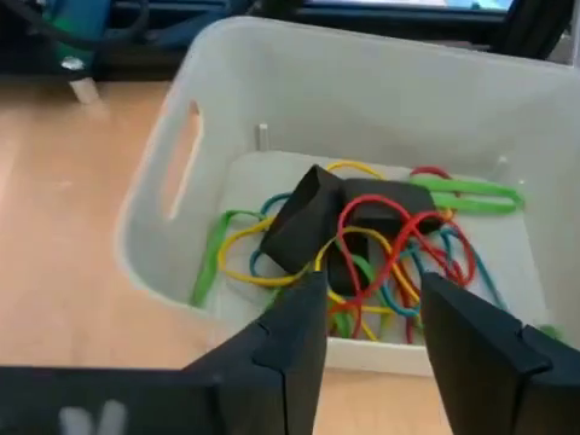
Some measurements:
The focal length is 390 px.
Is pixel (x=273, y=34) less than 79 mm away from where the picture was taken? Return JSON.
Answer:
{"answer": false}
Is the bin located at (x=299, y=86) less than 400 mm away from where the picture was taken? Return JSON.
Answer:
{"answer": true}
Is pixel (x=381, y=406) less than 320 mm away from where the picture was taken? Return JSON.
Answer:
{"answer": true}
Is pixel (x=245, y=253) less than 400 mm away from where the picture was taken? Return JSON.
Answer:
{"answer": true}
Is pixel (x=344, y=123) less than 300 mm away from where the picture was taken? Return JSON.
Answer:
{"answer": true}
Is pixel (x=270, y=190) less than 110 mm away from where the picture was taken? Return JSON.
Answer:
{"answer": false}
